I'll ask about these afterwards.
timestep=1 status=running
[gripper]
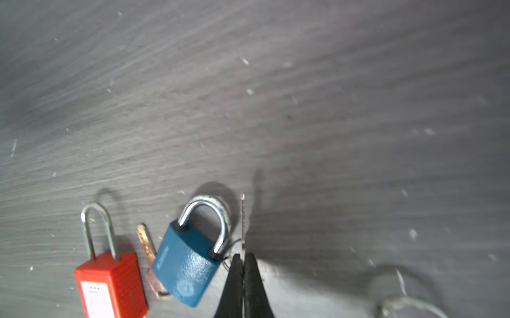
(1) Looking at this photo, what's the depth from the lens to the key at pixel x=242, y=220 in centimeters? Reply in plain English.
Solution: It's about 10.0 cm away.
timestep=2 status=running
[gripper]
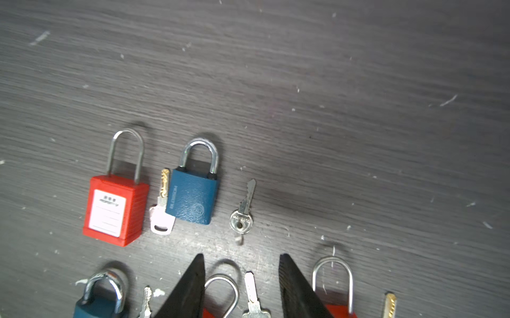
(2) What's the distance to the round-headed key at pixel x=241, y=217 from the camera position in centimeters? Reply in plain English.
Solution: I'd estimate 14.8 cm.
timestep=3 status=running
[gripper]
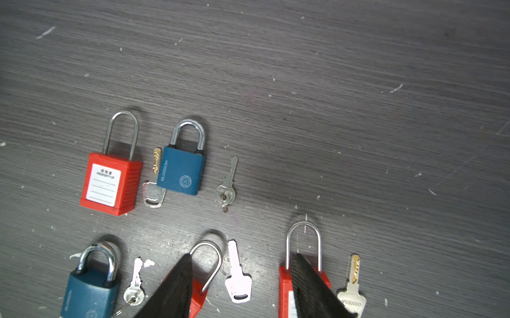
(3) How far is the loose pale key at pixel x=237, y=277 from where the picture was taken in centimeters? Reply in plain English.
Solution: Approximately 16.5 cm.
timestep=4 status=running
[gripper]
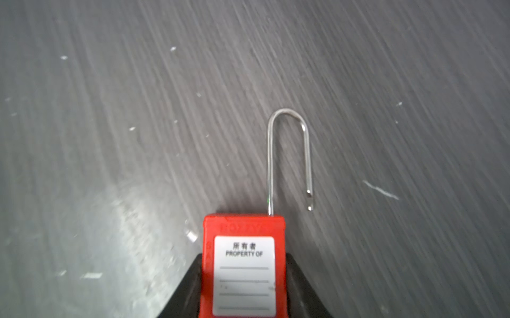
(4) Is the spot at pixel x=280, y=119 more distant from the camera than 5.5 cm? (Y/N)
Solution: Y
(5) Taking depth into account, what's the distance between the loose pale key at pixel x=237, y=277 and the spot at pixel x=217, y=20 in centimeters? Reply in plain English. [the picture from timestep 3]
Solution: Best guess: 22.7 cm.
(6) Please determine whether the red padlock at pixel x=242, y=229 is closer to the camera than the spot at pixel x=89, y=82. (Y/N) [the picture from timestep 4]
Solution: Y
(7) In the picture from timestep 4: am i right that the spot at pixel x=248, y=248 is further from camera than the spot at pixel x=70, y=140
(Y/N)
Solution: N
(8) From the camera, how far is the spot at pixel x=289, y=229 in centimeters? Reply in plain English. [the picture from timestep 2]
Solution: Close to 14.6 cm.
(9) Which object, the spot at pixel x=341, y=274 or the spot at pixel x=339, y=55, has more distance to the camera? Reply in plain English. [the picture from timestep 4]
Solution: The spot at pixel x=339, y=55, by depth.
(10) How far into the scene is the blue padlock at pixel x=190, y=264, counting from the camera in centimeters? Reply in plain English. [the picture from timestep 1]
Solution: I'd estimate 10.1 cm.
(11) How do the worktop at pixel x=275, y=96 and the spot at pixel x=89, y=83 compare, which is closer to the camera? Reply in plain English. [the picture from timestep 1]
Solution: The worktop at pixel x=275, y=96 is nearer.
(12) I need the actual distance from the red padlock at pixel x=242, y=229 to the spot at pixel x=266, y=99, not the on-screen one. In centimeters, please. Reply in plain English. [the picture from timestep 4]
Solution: It's about 7.7 cm.
